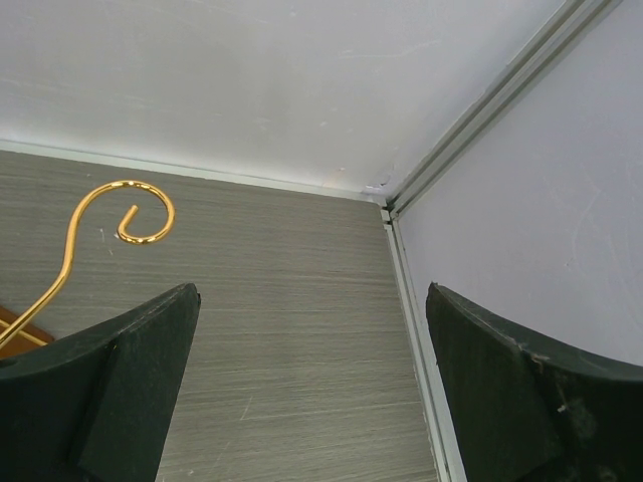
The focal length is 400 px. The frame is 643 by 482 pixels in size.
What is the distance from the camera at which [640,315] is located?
0.359 metres

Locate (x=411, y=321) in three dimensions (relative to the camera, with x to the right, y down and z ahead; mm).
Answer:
(141, 113, 584)

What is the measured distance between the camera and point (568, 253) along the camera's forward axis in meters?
0.428

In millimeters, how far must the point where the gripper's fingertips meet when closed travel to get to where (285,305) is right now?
376

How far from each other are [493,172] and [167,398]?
1.711 feet

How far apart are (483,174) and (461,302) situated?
48.4 centimetres

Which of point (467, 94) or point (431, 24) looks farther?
point (467, 94)

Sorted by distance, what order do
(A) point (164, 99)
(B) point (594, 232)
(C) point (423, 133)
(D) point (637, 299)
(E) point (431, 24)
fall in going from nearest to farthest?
(D) point (637, 299) → (B) point (594, 232) → (E) point (431, 24) → (A) point (164, 99) → (C) point (423, 133)

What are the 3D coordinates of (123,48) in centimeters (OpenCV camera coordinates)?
(-20.5, -20.9, 41.4)

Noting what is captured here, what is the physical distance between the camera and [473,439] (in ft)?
0.346

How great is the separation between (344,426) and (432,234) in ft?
1.073

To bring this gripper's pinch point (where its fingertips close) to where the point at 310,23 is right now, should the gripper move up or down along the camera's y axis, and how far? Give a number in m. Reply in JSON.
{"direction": "up", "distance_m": 0.252}

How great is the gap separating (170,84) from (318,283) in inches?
12.32

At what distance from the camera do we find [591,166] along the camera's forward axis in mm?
412

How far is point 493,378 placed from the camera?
9.3cm

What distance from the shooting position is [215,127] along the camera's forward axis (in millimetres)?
524

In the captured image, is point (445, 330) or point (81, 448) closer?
point (81, 448)

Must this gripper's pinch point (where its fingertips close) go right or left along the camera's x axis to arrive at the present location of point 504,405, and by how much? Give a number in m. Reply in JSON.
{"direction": "right", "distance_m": 0.044}

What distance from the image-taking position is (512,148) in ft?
1.654

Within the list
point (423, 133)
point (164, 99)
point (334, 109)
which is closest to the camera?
point (164, 99)

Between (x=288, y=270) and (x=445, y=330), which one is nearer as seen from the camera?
(x=445, y=330)

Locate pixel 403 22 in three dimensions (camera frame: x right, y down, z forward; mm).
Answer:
(95, -242, 425)

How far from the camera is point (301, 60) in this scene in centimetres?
45.2

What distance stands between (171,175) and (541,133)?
47.9cm

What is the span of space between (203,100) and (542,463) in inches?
19.67

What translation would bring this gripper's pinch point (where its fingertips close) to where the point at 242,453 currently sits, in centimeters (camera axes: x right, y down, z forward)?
(-7.6, 20.4, 26.9)

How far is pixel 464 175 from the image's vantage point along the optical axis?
22.85 inches
